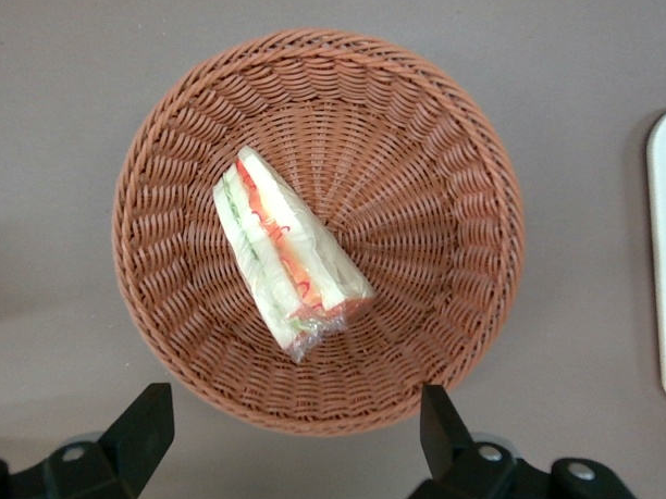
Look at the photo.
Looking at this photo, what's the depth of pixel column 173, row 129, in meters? Approximately 0.293 meters.
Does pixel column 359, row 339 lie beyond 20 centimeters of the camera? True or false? True
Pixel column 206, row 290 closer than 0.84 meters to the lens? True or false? True
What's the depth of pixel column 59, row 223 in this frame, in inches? Roughly 14.0 inches.
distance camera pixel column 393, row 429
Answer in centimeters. The camera is 38.5 centimeters from pixel column 393, row 429.
